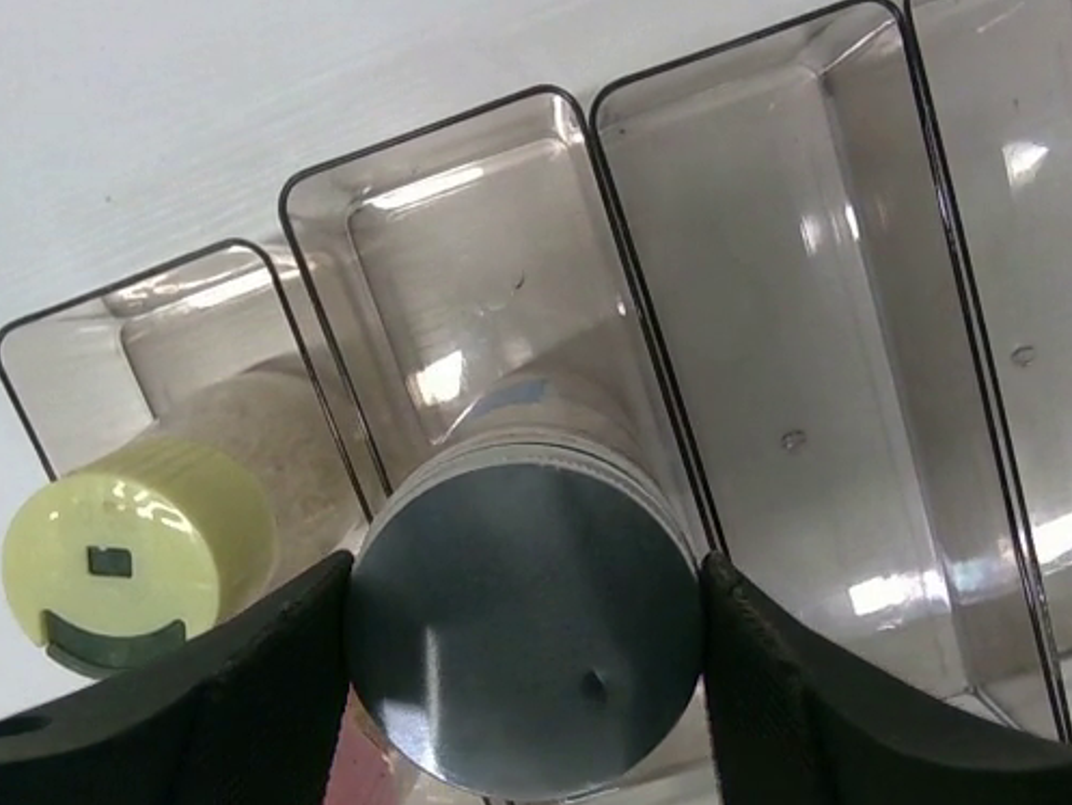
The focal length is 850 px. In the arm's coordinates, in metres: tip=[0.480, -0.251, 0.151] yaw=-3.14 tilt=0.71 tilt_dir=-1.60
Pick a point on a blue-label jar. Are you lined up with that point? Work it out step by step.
Blue-label jar: pixel (516, 678)
Going straight down, the gripper lands at: (524, 564)
Error right in the picture ≈ -0.001 m
Error up in the picture ≈ -0.013 m
Picture right, in the arm's axes = (cos(yaw), sin(yaw)) = (cos(-3.14), sin(-3.14)) = (-1.000, -0.002)
Picture up, in the arm's axes = (-sin(yaw), cos(yaw)) = (0.002, -1.000)
Move = error right · picture right + error up · picture up = -0.001 · (-1.000, -0.002) + (-0.013) · (0.002, -1.000) = (0.001, 0.013) m
New position = tip + move = (0.480, -0.251) + (0.001, 0.013) = (0.481, -0.238) m
Length of the move = √(0.001² + 0.013²) = 0.013 m
Lined up (within 0.02 m)? 0.013 < 0.02, so yes
